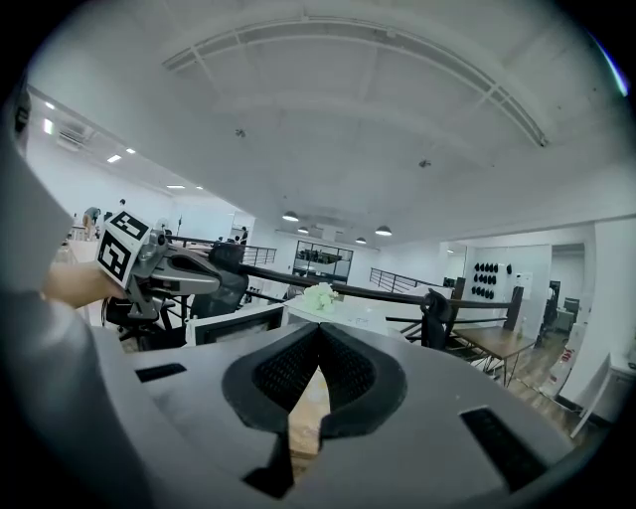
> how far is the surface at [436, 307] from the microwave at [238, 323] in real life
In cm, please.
About 107.1 centimetres.
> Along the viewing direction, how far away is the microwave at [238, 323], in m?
0.456 metres, roughly.
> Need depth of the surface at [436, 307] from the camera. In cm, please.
77.0 centimetres or so.
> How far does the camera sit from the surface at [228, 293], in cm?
100.6 centimetres or so.
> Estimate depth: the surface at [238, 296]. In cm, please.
The surface at [238, 296] sits about 99.0 centimetres away.
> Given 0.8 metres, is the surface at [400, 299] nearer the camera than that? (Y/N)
N
